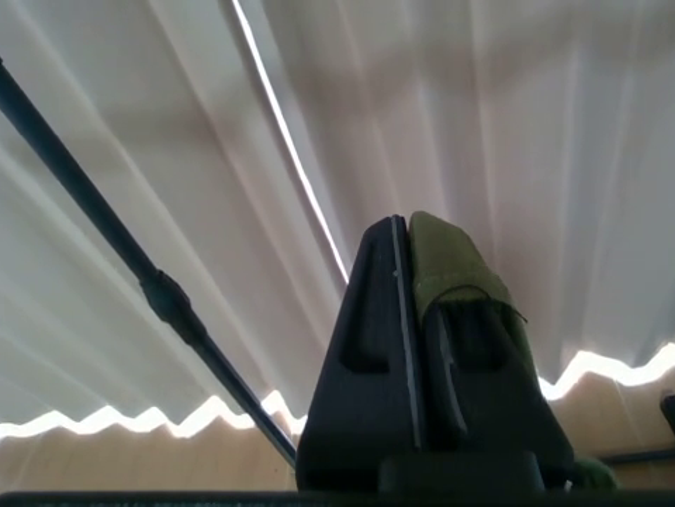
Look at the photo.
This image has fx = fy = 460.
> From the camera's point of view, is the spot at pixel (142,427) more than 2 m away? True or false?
False
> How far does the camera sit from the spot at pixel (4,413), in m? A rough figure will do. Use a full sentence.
From the lens, the spot at pixel (4,413) is about 1.34 m away.
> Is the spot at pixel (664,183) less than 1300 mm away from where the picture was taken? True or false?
True
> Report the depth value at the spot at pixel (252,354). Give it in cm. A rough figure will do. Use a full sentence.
Relative to the camera, the spot at pixel (252,354) sits at a depth of 104 cm.
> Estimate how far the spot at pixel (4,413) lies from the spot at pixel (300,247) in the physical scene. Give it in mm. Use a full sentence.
The 3D distance between the spot at pixel (300,247) and the spot at pixel (4,413) comes to 1126 mm.
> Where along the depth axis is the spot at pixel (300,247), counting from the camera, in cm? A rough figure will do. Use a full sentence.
Seen from the camera, the spot at pixel (300,247) lies at a depth of 80 cm.
